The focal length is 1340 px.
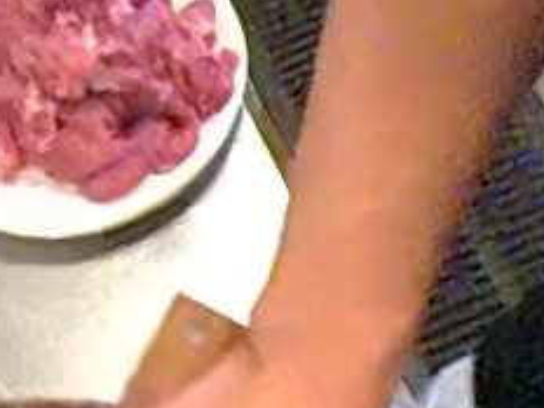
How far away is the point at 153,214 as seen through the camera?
0.609m

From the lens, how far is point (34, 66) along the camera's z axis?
60.9 cm

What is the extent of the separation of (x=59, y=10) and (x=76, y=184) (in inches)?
3.21

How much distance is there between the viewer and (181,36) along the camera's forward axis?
628 millimetres

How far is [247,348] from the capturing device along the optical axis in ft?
1.400

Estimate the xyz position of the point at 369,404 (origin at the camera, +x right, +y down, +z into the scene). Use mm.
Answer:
(30, 62, 412)

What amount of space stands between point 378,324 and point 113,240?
22.1cm

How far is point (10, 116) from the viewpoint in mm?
610

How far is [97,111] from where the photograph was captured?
2.018ft

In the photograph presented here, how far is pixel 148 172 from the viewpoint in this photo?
0.615 metres

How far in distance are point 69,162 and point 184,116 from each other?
57mm

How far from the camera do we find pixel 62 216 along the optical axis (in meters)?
0.609

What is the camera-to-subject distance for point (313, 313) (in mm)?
424

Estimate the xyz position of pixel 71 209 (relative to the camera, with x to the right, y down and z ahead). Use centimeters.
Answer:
(-9.1, 0.3, 61.0)

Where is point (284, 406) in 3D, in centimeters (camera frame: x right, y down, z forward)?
(0.4, 6.3, 41.6)
